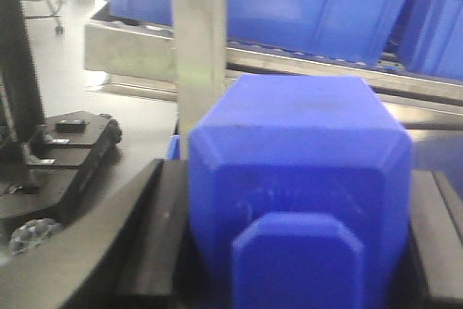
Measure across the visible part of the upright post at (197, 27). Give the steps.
True size ≈ 6.5 cm
Endpoints: (173, 28), (225, 27)
Apparent size = √((225 - 173)² + (28 - 27)²) = 52 px
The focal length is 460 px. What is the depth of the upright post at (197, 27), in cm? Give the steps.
Depth = focal length × true size / apparent size = 460 × 6.5 / 52 = 57.5 cm
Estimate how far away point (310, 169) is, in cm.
7.6
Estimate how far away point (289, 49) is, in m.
0.726
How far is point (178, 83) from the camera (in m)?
0.601
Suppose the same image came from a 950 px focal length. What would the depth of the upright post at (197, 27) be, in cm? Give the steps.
Depth = focal length × true size / apparent size = 950 × 6.5 / 52 = 118.8 cm
